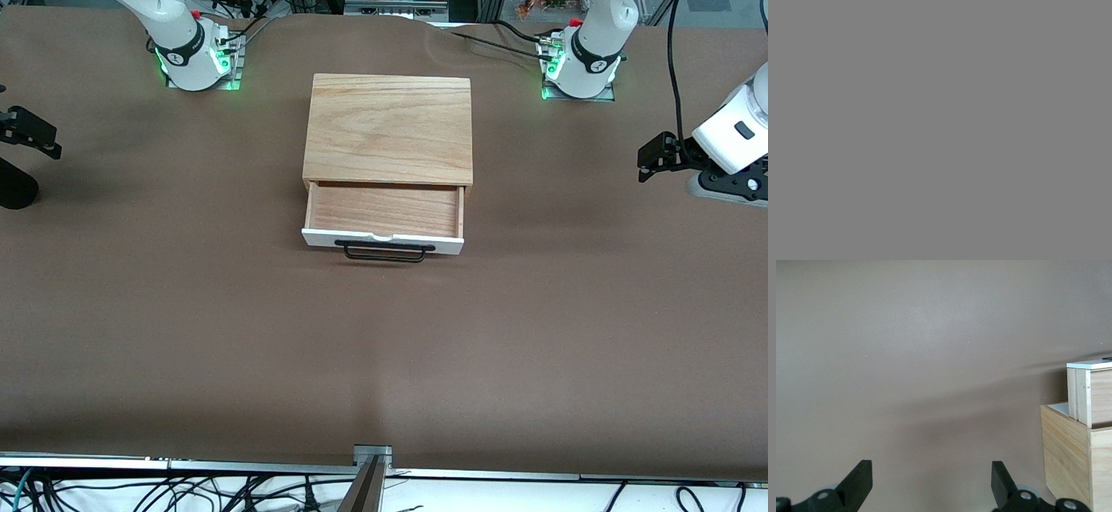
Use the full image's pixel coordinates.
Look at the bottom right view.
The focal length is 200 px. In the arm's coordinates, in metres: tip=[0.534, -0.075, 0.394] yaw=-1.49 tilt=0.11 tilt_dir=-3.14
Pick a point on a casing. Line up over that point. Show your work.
Casing: pixel (1070, 455)
Going straight down, the gripper lands at: (943, 382)
Error right in the image ≈ 0.284 m
Error up in the image ≈ -0.147 m
Image right, in the arm's axes = (cos(yaw), sin(yaw)) = (cos(-1.49), sin(-1.49)) = (0.081, -0.997)
Image up, in the arm's axes = (-sin(yaw), cos(yaw)) = (0.997, 0.081)
Move = error right · image right + error up · image up = 0.284 · (0.081, -0.997) + (-0.147) · (0.997, 0.081) = (-0.124, -0.295) m
Target = tip + move = (0.534, -0.075) + (-0.124, -0.295) = (0.410, -0.370) m
Distance to move = √((-0.124)² + (-0.295)²) = 0.320 m
Already lined up (within 0.02 m)? 0.320 ≥ 0.02, so no
